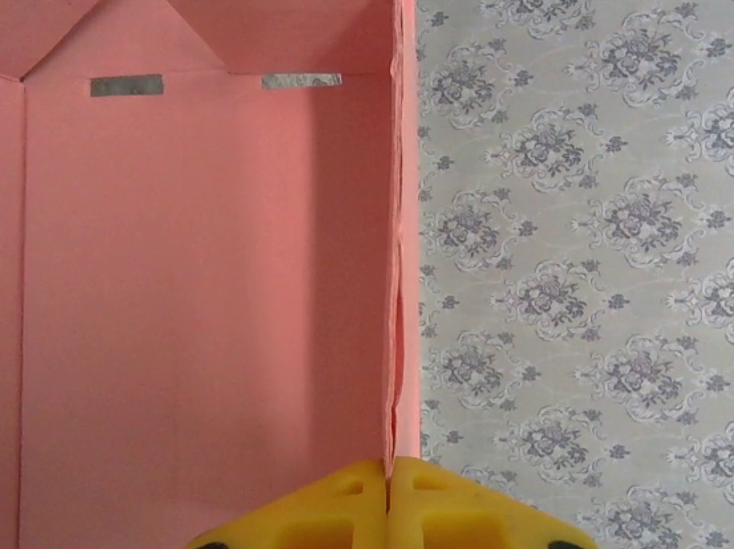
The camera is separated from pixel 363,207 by 120 mm.
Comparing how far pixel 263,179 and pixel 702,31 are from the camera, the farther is pixel 702,31.
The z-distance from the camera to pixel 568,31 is 386 mm.
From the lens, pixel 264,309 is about 122 mm away.
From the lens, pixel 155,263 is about 125 mm away.
